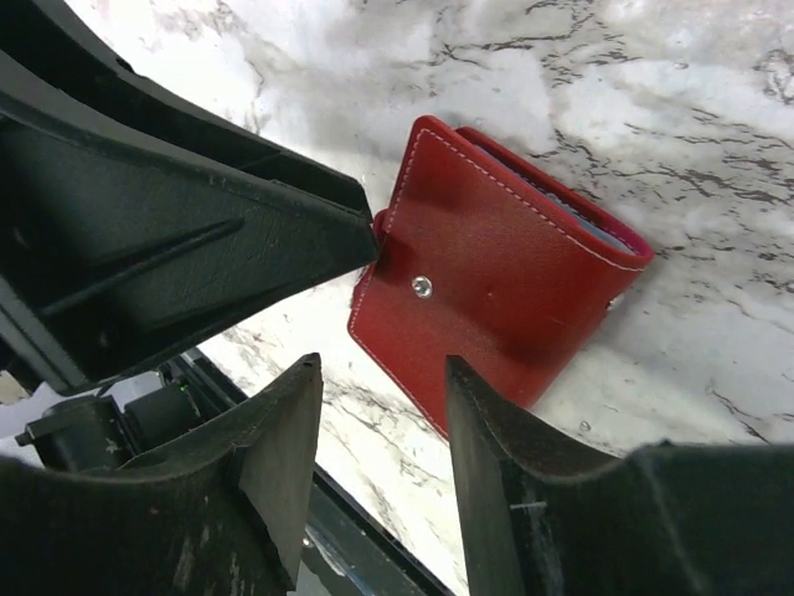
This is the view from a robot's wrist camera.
left or right to line up w/ the card holder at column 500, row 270? Answer in JSON.
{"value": "right"}

